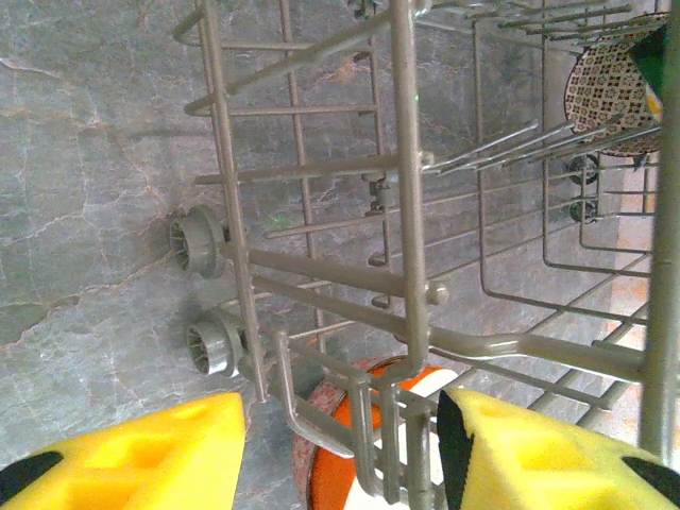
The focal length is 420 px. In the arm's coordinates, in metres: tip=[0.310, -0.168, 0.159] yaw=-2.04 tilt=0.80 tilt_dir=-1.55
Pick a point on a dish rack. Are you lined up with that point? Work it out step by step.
Dish rack: at (409, 213)
Spot straight below the gripper: (140, 307)
Gap right in the picture ≈ 0.006 m
Gap up in the picture ≈ 0.043 m
Picture right, in the arm's axes = (cos(yaw), sin(yaw)) = (cos(-2.04), sin(-2.04)) = (-0.452, -0.892)
Picture up, in the arm's axes = (-sin(yaw), cos(yaw)) = (0.892, -0.452)
Move = gap right × picture right + gap up × picture up = 0.006 × (-0.452, -0.892) + 0.043 × (0.892, -0.452) = (0.036, -0.025) m
Goal = tip + move = (0.310, -0.168) + (0.036, -0.025) = (0.346, -0.193) m
Length of the move = √(0.036² + (-0.025)²) = 0.044 m
Lined up (within 0.02 m)? 0.044 ≥ 0.02, so no
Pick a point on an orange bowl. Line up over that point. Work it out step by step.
Orange bowl: at (334, 479)
Spot straight below the gripper: (140, 307)
Gap right in the picture ≈ 0.061 m
Gap up in the picture ≈ -0.082 m
Picture right, in the arm's axes = (cos(yaw), sin(yaw)) = (cos(-2.04), sin(-2.04)) = (-0.452, -0.892)
Picture up, in the arm's axes = (-sin(yaw), cos(yaw)) = (0.892, -0.452)
Move = gap right × picture right + gap up × picture up = 0.061 × (-0.452, -0.892) + (-0.082) × (0.892, -0.452) = (-0.101, -0.017) m
Goal = tip + move = (0.310, -0.168) + (-0.101, -0.017) = (0.209, -0.185) m
Length of the move = √((-0.101)² + (-0.017)²) = 0.102 m
Lined up to begin with (within 0.02 m)? 0.102 ≥ 0.02, so no
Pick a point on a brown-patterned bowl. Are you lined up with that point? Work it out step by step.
Brown-patterned bowl: at (606, 90)
Spot straight below the gripper: (140, 307)
Gap right in the picture ≈ 0.323 m
Gap up in the picture ≈ 0.135 m
Picture right, in the arm's axes = (cos(yaw), sin(yaw)) = (cos(-2.04), sin(-2.04)) = (-0.452, -0.892)
Picture up, in the arm's axes = (-sin(yaw), cos(yaw)) = (0.892, -0.452)
Move = gap right × picture right + gap up × picture up = 0.323 × (-0.452, -0.892) + 0.135 × (0.892, -0.452) = (-0.026, -0.349) m
Goal = tip + move = (0.310, -0.168) + (-0.026, -0.349) = (0.284, -0.517) m
Length of the move = √((-0.026)² + (-0.349)²) = 0.350 m
Lined up (within 0.02 m)? 0.350 ≥ 0.02, so no
